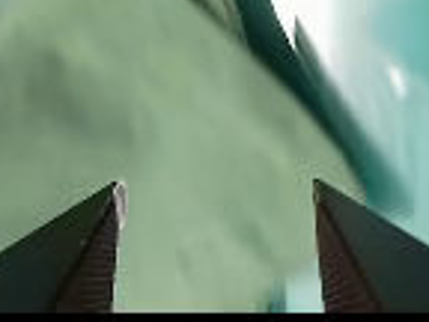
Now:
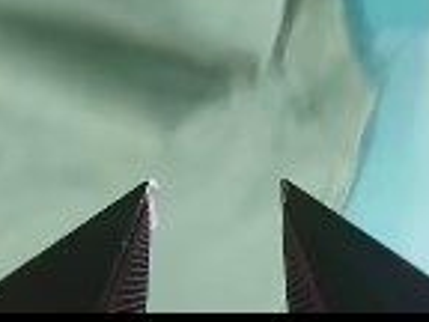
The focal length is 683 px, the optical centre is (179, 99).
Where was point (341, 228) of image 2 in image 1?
on the gripper
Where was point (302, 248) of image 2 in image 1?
on the gripper
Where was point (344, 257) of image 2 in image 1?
on the gripper
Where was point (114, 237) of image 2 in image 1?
on the gripper
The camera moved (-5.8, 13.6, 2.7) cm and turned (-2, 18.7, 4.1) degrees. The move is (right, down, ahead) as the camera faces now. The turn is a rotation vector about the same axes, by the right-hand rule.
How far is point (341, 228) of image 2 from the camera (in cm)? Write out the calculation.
Same point in image 1: it moves with the camera, so can't triangulate
Depth by eye ≈ 13.4 cm
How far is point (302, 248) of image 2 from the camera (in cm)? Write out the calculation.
Same point in image 1: it moves with the camera, so can't triangulate
Depth by eye ≈ 13.7 cm
